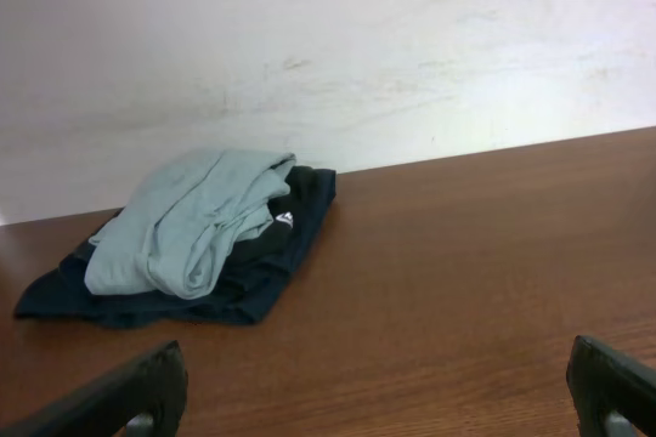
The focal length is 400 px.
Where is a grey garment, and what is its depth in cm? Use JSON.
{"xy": [197, 210], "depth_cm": 38.9}
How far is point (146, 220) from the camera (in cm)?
38.2
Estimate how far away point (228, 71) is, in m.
0.541
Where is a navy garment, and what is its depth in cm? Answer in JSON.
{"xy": [253, 281], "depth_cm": 36.7}
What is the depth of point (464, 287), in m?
0.364
